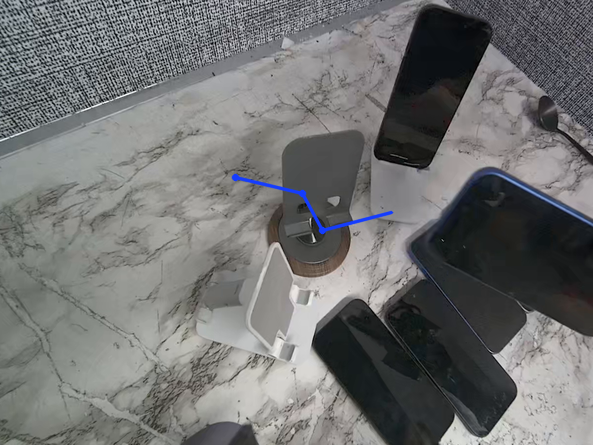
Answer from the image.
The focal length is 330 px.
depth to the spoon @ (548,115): 0.49 m
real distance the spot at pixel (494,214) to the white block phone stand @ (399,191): 0.21 m
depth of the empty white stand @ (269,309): 0.26 m
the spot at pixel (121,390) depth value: 0.29 m
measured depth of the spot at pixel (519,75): 0.55 m
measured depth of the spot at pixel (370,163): 0.43 m
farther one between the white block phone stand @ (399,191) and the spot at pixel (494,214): the white block phone stand @ (399,191)
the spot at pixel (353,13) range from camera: 0.60 m
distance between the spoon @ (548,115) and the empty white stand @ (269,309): 0.53 m
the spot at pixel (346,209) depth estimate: 0.32 m
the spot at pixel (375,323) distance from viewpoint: 0.33 m
